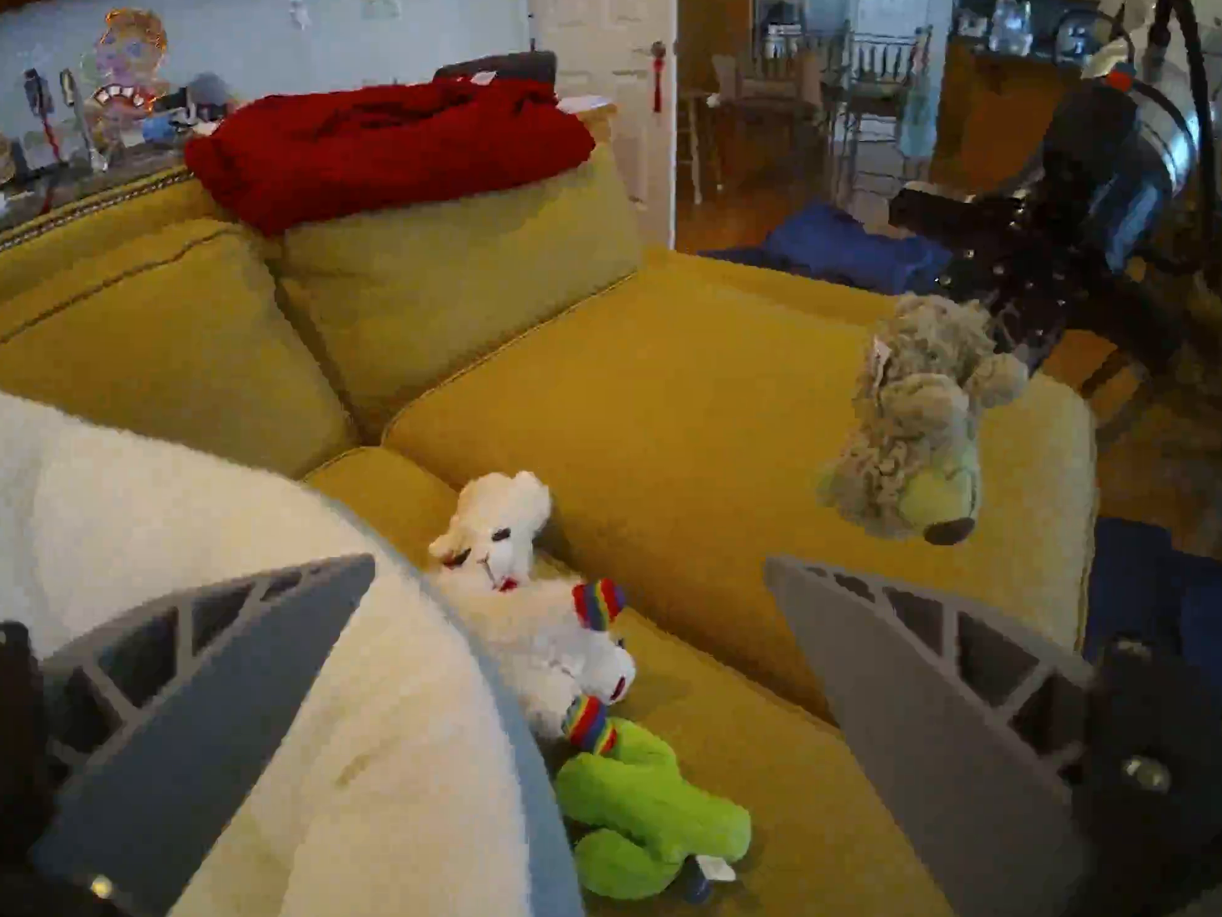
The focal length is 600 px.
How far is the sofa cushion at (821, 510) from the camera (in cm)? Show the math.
True span ≈ 67.8 cm
Endpoints: (434, 390), (1083, 592)
Apparent span = √((1083 - 434)² + (592 - 390)²) = 680 px
Distance = focal length · true span / apparent span = 600 · 67.8 / 680 = 59.8 cm
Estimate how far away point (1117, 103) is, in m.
0.19
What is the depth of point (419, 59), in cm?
227.8
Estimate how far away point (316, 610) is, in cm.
9.2
